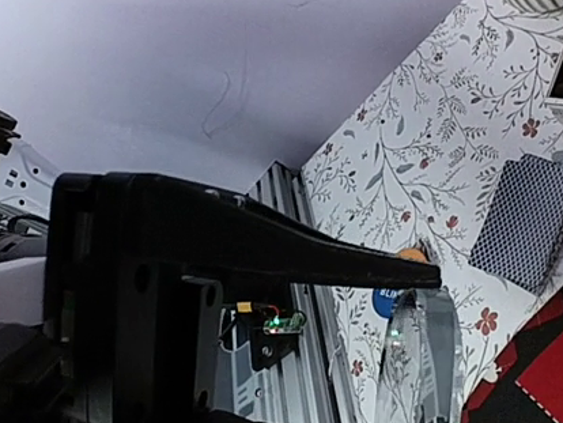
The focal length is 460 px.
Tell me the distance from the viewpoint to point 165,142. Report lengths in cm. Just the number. 66.4
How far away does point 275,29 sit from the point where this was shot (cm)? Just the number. 57.0
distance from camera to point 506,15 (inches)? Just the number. 16.4
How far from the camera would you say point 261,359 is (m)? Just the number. 0.487
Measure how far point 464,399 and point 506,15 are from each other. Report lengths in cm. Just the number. 37.6
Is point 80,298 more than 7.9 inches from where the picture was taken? no
